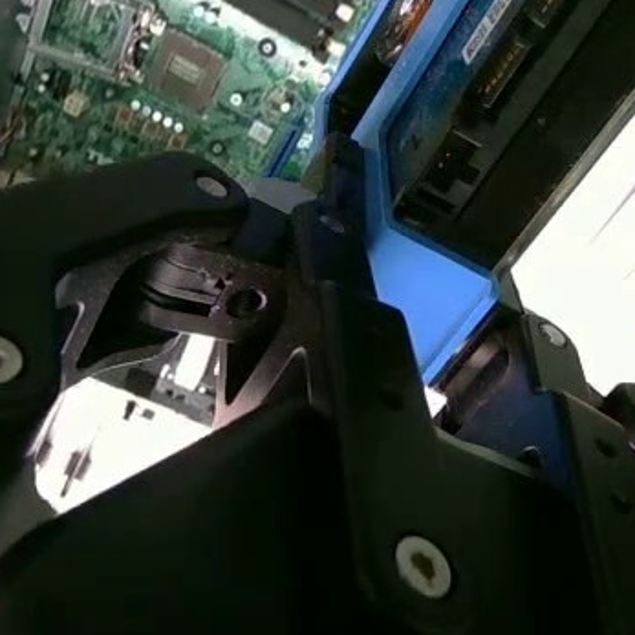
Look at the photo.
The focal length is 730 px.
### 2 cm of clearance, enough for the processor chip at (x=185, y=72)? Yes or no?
no

